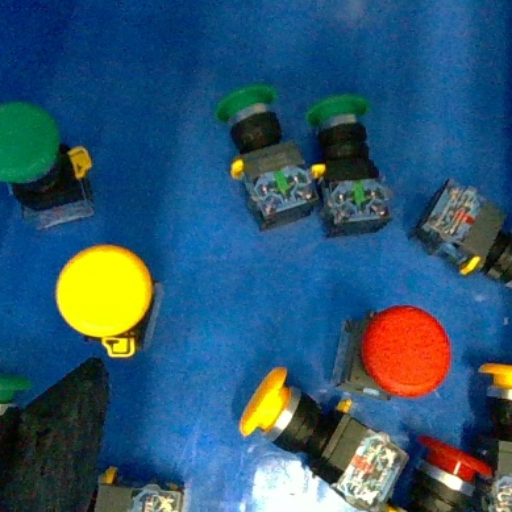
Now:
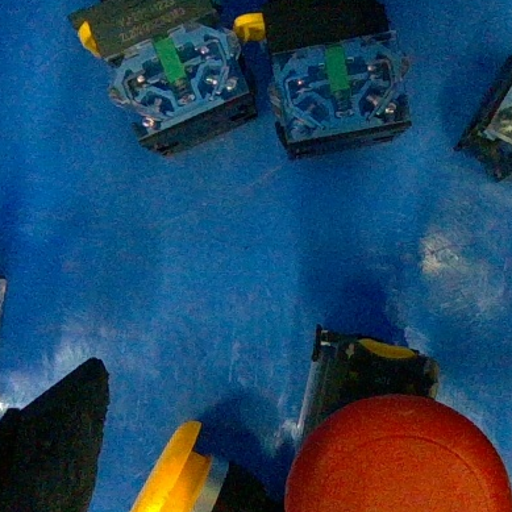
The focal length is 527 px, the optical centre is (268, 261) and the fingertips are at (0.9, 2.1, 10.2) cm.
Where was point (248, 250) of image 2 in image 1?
[303, 282]
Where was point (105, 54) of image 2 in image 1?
[250, 175]
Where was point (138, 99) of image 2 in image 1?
[264, 197]
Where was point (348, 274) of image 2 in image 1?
[356, 297]
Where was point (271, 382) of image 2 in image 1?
[315, 358]
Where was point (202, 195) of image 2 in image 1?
[280, 252]
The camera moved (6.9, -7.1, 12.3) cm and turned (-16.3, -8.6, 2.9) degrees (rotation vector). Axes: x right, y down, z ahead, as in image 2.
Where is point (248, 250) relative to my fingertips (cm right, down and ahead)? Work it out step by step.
Match in image 1: (303, 282)
Lens distortion: small
With the camera's turn undone = (303, 282) rotated by (16.3, 8.6, -2.9) degrees = (384, 124)
Parallax in x = 384 - 248 = 136 px
Pixels from centre = 384 - 268 = 116 px
Depth = (focal length * move right - pixels from centre * move ahead) / parallax = (527 * 6.9 - 116 * 12.3) / 136 = (3636.3 - 1426.8) / 136 = 2209.5 / 136 = 16.2 cm
Right of the camera = (x - centre x) * depth / focal length = (248 - 268) * 16.2 / 527 = -0.6 cm
Down from the camera = (y - centre y) * depth / focal length = (250 - 261) * 16.2 / 527 = -0.3 cm
From the fingertips = (right, down, depth) - fingertips = (-0.6, -0.3, 16.2) - (0.9, 2.1, 10.2) = (-1.5, -2.4, 6.0) cm
Is that point where the fingertips would close? no
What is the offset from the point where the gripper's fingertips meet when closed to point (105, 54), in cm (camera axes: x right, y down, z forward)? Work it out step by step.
Match in image 1: (250, 175)
Lens distortion: small
With the camera's turn undone = (250, 175) rotated by (16.3, 8.6, -2.9) degrees = (323, 7)
Parallax in x = 323 - 105 = 218 px
Pixels from centre = 323 - 268 = 55 px
Depth = (focal length * move right - pixels from centre * move ahead) / parallax = (527 * 6.9 - 55 * 12.3) / 218 = (3636.3 - 676.5) / 218 = 2959.8 / 218 = 13.6 cm
Right of the camera = (x - centre x) * depth / focal length = (105 - 268) * 13.6 / 527 = -4.2 cm
Down from the camera = (y - centre y) * depth / focal length = (54 - 261) * 13.6 / 527 = -5.3 cm
From the fingertips = (right, down, depth) - fingertips = (-4.2, -5.3, 13.6) - (0.9, 2.1, 10.2) = (-5.1, -7.4, 3.4) cm
Is that point where the fingertips would close? no
